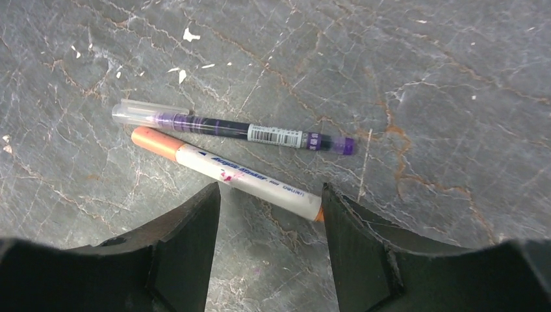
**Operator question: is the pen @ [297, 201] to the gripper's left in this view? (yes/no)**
no

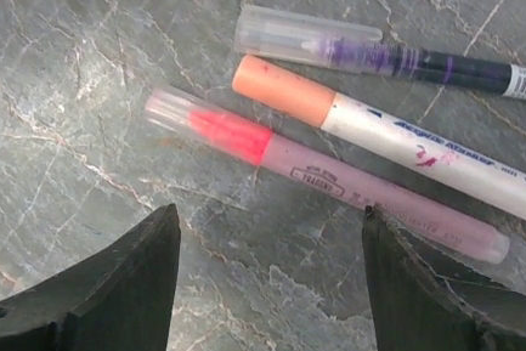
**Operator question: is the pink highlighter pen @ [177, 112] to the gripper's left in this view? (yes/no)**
yes

